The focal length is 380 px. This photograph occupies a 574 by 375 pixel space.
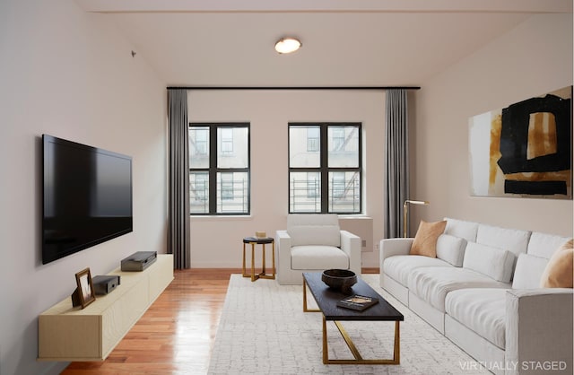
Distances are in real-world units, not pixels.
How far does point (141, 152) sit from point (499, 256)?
3999mm

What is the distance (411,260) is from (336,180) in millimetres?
2481

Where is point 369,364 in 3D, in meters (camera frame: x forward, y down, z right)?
(2.61, 1.23, 0.57)

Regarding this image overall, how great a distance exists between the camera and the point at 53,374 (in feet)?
8.31

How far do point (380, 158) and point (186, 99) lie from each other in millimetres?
3206

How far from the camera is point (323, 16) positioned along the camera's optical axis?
3598 mm

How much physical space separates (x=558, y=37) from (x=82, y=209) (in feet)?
14.0

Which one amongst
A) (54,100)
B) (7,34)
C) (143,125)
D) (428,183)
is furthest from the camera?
(428,183)

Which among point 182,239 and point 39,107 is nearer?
point 39,107

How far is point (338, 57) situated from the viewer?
471 cm

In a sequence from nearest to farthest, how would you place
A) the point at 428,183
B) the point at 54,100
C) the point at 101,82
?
the point at 54,100, the point at 101,82, the point at 428,183

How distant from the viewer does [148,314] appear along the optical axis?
3727 millimetres

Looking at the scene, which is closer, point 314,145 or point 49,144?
point 49,144

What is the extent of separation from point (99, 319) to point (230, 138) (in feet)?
13.6

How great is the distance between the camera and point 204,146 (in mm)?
6215

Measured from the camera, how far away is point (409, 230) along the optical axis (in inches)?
238

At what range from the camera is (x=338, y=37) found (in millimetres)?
4082

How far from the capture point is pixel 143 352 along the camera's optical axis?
9.43 ft

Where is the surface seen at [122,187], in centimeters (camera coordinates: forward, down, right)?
(381, 0, -166)

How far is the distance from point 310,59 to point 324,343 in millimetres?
3428

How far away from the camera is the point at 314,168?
20.6 ft

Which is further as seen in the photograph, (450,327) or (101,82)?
(101,82)

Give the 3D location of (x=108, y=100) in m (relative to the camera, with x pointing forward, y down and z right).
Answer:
(3.63, -0.84, -1.72)
